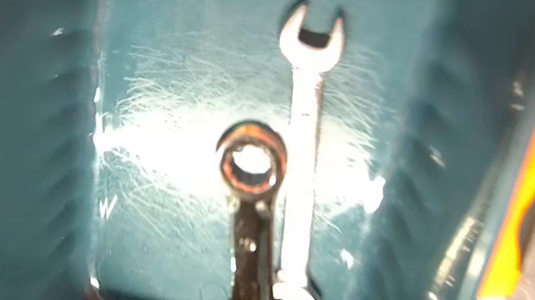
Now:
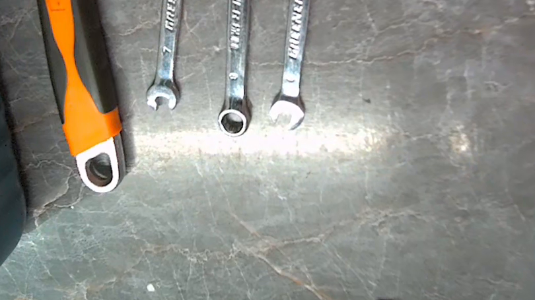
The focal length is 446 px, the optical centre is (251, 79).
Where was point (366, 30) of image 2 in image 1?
out of view
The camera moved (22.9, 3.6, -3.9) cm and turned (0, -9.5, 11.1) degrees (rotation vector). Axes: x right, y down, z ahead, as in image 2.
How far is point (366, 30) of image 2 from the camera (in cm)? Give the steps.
Match in image 1: out of view, so can't triangulate
Estimated depth: about 18.7 cm
